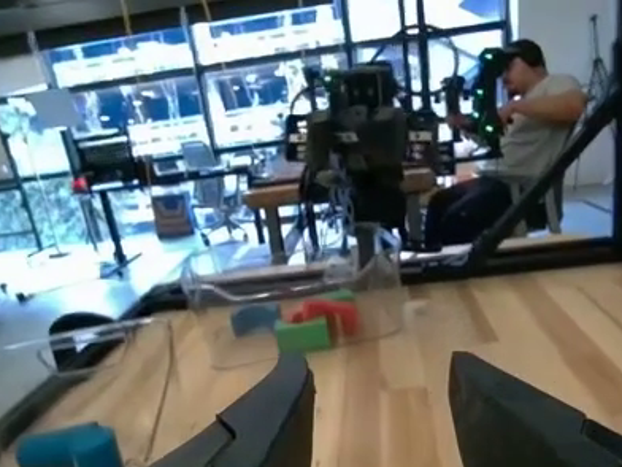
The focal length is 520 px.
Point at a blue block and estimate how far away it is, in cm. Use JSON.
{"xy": [253, 318], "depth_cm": 67.2}
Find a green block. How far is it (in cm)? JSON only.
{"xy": [302, 339], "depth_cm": 59.5}
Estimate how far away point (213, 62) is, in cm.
408.2
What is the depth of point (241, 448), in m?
0.066
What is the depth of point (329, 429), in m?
0.449
